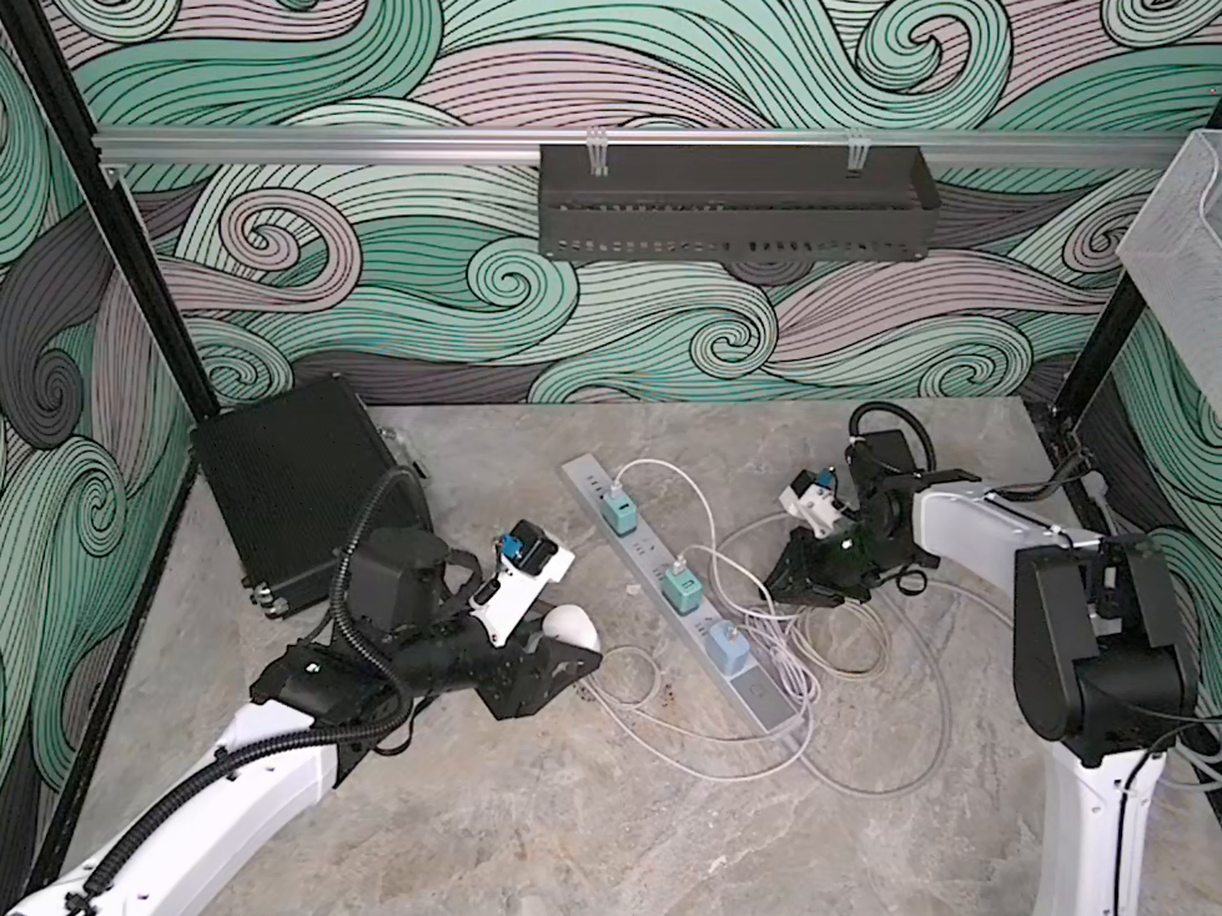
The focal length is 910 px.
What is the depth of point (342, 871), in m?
0.847
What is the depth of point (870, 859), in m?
0.860
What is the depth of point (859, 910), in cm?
82.7
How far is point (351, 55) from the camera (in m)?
0.915
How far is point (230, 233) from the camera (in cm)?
107.4
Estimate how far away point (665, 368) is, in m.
1.228
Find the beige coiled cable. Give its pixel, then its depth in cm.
(798, 789), 89.9 cm
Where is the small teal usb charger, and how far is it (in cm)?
(622, 517), 103.5 cm
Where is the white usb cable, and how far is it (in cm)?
(809, 715), 91.9 cm
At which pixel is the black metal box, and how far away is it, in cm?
(287, 454), 110.8 cm
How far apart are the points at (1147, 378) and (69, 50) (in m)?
1.257
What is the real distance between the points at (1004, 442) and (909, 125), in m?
0.457
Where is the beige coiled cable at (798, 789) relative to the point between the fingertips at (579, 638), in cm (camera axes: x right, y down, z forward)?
21.4, 16.9, 11.4
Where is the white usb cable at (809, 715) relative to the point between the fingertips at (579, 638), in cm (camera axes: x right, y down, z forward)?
23.0, 10.1, 13.4
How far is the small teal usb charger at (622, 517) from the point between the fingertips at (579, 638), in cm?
27.1
